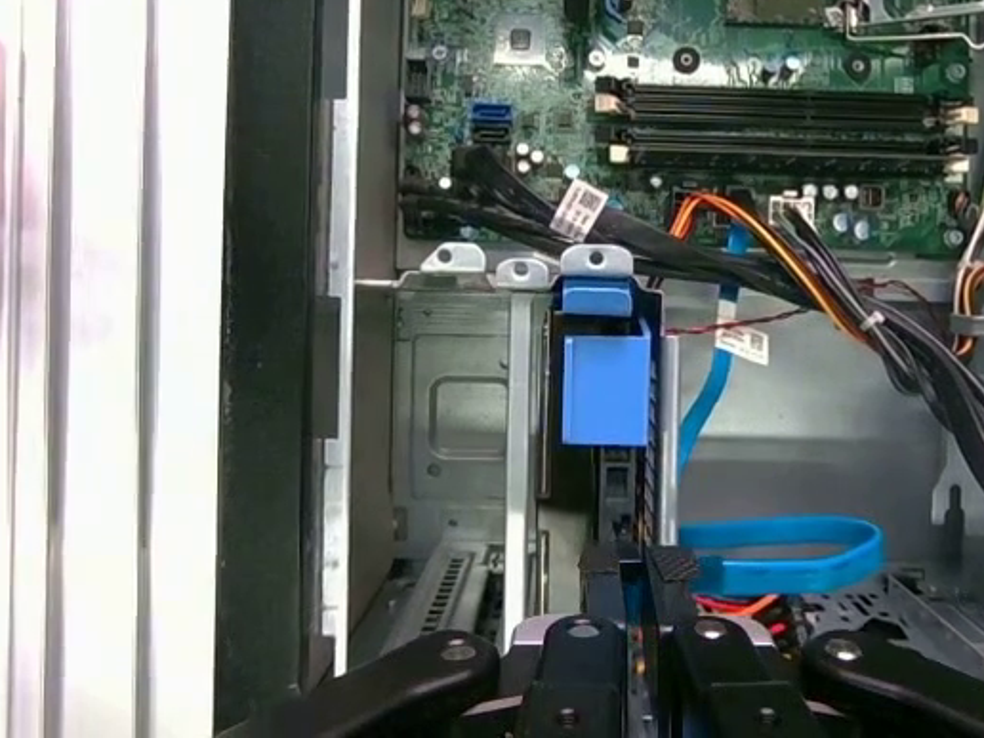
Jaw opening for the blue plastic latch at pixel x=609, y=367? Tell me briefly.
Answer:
2.1 cm
